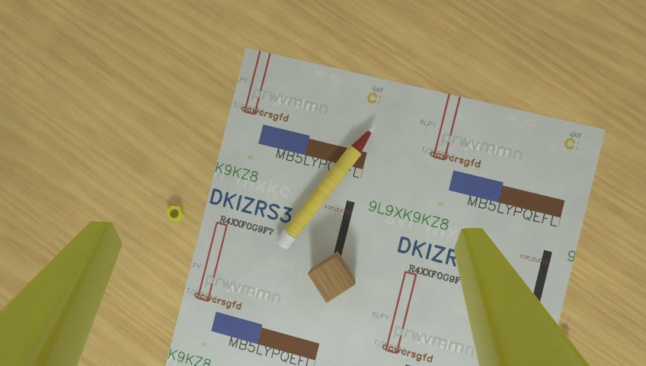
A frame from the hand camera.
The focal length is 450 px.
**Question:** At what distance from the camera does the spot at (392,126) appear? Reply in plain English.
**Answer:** Seen from the camera, the spot at (392,126) lies at a depth of 0.391 m.

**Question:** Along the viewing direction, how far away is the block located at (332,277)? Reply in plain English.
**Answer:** The block located at (332,277) appears at a camera distance of 0.363 m.

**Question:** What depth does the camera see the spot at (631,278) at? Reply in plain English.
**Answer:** The spot at (631,278) appears at a camera distance of 0.373 m.

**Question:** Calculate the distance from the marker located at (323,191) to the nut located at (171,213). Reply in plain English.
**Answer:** Measured point to point, the marker located at (323,191) and the nut located at (171,213) are 0.138 m apart.

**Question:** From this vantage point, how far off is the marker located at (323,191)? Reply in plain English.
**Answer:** From where the picture was taken, the marker located at (323,191) is about 0.381 m away.

